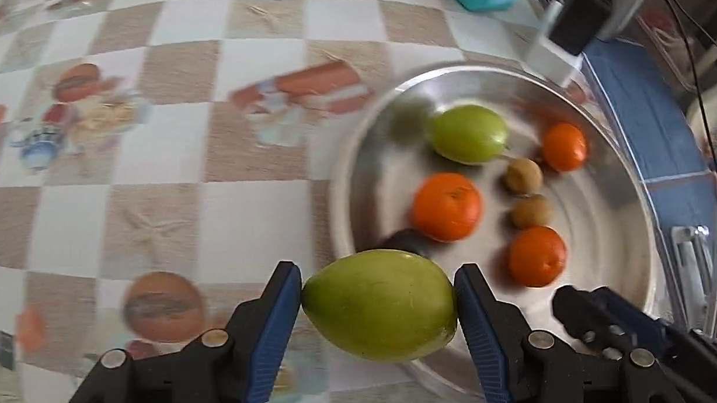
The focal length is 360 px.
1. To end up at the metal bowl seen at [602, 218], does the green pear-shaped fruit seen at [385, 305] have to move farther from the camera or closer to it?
farther
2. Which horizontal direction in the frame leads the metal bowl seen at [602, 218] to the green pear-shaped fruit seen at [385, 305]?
left
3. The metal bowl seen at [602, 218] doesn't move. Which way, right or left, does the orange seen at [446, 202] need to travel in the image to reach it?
right
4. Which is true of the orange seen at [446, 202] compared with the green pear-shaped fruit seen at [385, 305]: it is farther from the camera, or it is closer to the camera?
farther
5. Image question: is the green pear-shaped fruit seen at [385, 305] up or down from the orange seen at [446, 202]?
down
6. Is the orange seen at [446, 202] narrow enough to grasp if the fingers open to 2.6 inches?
yes
